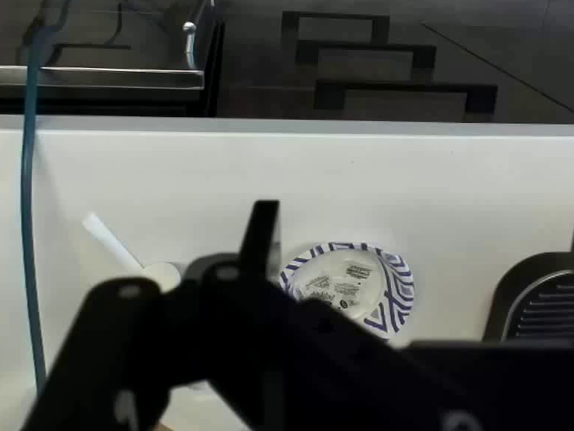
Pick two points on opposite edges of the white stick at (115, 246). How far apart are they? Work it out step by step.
True size ≈ 7.4 cm
Endpoints: (85, 216), (139, 270)
Size in pixels = √((139 - 85)² + (270 - 216)²) = 76 px
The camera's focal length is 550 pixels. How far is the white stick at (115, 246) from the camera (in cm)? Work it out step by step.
Depth = focal length × true size / size in pixels = 550 × 7.4 / 76 = 53.6 cm
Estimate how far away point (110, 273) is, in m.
0.539
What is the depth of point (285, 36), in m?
1.075
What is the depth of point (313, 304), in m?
0.098
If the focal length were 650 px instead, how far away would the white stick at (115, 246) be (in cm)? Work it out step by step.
Depth = focal length × true size / size in pixels = 650 × 7.4 / 76 = 63.3 cm
